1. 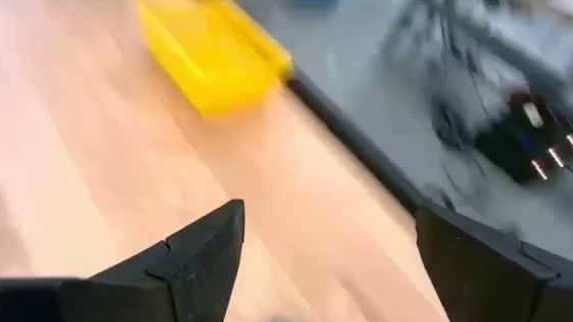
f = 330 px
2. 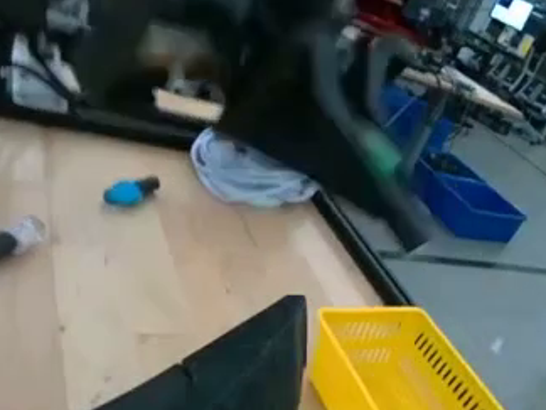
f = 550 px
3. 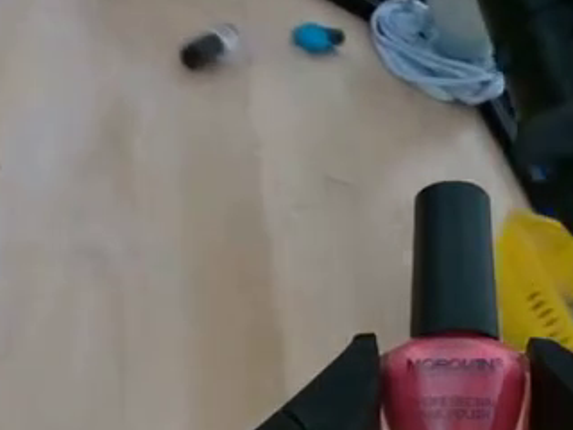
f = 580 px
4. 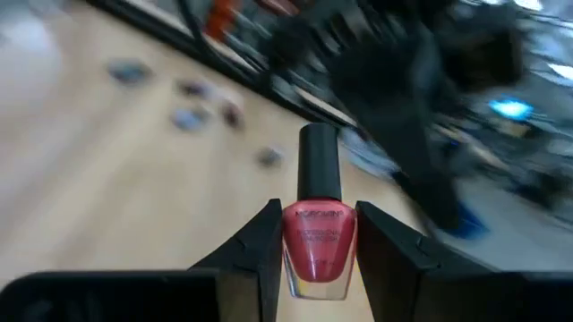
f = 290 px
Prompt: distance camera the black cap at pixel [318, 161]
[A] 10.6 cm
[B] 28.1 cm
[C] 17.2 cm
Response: [A] 10.6 cm

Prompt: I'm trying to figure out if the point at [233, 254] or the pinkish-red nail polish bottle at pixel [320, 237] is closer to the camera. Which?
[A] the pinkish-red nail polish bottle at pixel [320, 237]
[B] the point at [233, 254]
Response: [B] the point at [233, 254]

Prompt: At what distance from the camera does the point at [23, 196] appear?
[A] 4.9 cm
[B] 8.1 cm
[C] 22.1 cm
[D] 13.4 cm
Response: [C] 22.1 cm

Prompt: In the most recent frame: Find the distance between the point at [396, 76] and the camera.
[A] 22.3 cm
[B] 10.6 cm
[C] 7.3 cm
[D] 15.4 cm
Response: [D] 15.4 cm

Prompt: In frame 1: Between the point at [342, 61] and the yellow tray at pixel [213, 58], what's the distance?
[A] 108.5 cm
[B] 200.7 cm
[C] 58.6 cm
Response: [B] 200.7 cm

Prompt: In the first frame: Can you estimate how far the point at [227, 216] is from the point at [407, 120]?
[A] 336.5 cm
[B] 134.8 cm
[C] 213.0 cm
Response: [C] 213.0 cm

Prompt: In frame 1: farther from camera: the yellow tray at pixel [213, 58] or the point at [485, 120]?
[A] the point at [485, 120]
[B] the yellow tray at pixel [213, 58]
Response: [A] the point at [485, 120]

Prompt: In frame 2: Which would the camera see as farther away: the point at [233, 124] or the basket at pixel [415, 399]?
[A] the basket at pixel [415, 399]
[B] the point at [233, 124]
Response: [A] the basket at pixel [415, 399]

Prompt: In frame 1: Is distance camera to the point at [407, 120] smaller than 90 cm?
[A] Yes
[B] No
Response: [B] No

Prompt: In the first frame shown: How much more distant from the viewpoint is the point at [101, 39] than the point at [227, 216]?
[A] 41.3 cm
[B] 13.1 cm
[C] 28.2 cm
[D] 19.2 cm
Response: [C] 28.2 cm

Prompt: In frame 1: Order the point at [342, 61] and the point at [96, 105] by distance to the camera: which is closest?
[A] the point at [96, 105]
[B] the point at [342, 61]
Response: [A] the point at [96, 105]

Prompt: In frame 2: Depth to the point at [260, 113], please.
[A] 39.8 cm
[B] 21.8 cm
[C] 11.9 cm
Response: [B] 21.8 cm

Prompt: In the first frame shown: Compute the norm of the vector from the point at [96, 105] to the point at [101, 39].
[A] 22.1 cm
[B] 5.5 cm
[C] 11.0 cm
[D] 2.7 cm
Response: [C] 11.0 cm

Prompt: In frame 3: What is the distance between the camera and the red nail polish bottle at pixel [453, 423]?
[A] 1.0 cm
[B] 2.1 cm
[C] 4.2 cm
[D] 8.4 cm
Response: [D] 8.4 cm

